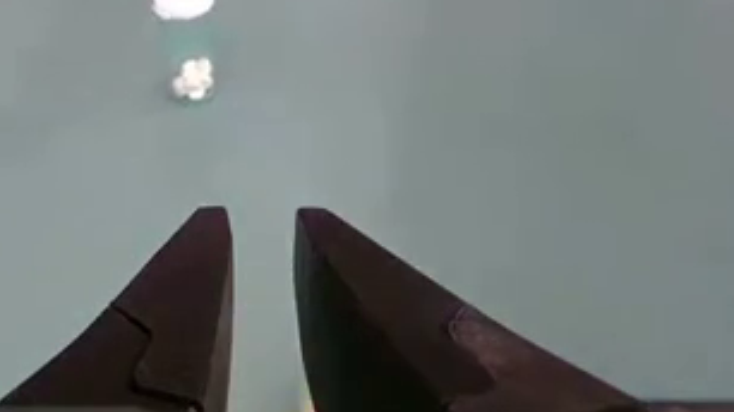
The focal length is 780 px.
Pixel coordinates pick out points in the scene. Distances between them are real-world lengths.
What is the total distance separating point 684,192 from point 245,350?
0.640 feet

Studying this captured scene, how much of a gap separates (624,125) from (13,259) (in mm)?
275

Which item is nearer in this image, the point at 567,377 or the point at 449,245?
the point at 567,377

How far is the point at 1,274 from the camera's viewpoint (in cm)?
30.0

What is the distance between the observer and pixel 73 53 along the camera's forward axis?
0.387m

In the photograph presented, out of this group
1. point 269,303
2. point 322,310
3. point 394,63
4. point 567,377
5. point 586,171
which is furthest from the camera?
point 394,63

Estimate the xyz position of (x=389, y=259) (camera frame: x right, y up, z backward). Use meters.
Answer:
(0.002, -0.006, -0.092)

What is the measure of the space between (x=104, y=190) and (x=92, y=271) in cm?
4.3

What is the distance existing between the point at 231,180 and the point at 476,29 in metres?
0.160

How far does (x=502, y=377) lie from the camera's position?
2.69 inches

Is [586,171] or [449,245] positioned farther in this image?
[586,171]

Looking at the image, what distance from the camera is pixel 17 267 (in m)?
0.302

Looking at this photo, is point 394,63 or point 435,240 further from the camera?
point 394,63

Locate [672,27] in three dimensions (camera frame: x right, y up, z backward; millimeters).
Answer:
(152, 92, -428)

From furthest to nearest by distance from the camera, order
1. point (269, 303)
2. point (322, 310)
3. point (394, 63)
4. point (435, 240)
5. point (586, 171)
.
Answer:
1. point (394, 63)
2. point (586, 171)
3. point (435, 240)
4. point (269, 303)
5. point (322, 310)

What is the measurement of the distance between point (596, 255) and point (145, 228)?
0.179 metres

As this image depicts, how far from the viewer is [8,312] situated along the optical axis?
289mm

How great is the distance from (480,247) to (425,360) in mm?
263

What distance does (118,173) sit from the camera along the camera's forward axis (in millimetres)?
338

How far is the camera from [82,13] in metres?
0.408

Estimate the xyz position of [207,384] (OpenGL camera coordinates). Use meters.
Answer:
(-0.013, -0.014, -0.064)

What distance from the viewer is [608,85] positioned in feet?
1.306

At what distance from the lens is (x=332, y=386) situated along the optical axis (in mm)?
92
